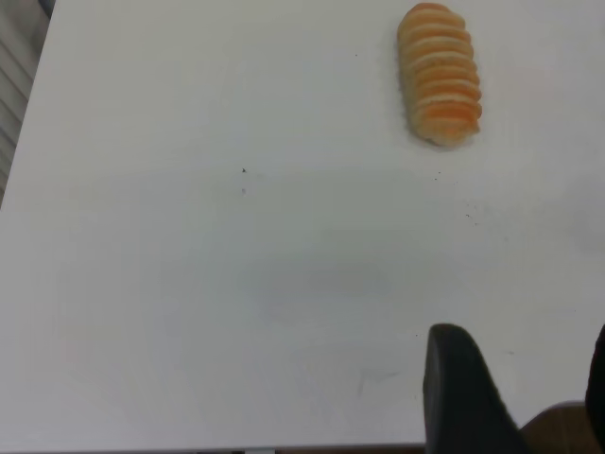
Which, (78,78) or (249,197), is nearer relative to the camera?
(249,197)

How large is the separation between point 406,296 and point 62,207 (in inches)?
11.82

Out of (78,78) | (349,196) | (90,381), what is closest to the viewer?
(90,381)

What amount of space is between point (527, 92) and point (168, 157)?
1.076 feet

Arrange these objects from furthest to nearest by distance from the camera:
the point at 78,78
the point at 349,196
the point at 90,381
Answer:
1. the point at 78,78
2. the point at 349,196
3. the point at 90,381

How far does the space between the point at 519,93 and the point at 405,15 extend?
141 millimetres

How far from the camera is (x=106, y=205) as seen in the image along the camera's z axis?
0.50m

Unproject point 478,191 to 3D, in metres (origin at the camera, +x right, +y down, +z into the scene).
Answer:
(0.141, -0.035, 0.483)

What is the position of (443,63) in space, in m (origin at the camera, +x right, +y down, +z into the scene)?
(0.115, -0.146, 0.499)

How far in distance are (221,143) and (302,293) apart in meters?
0.16

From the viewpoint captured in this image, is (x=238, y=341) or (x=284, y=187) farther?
(x=284, y=187)

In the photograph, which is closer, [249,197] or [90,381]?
[90,381]

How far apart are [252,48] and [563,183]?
0.31 m

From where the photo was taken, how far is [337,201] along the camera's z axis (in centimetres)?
48.7

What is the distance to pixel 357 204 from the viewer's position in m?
0.48

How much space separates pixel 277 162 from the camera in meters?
0.51

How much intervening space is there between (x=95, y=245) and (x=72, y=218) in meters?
0.04

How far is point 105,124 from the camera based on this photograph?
540 millimetres

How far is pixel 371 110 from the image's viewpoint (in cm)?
52.9

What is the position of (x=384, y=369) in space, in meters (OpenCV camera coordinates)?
(0.055, 0.098, 0.421)

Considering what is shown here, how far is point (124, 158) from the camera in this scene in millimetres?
521

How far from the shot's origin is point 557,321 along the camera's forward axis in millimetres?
429

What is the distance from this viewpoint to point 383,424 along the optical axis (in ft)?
1.32
